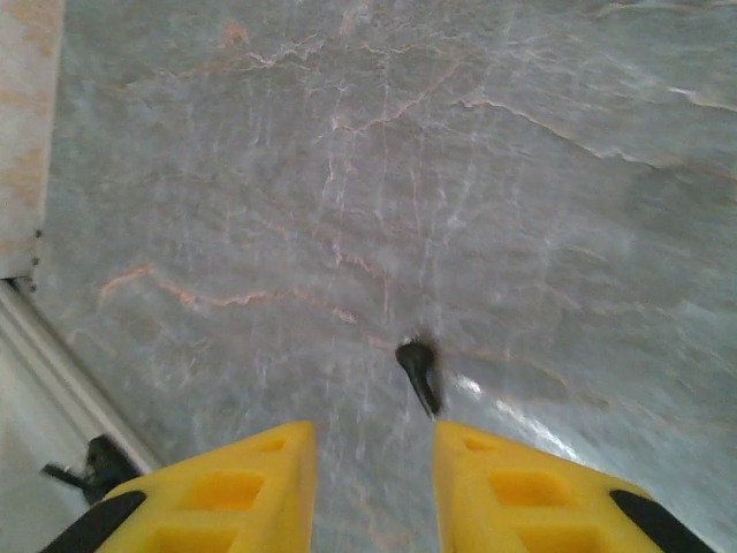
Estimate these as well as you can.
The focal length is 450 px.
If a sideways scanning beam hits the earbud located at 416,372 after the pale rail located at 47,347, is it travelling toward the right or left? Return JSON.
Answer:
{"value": "right"}
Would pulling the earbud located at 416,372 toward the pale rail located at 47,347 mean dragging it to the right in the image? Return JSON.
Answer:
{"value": "no"}
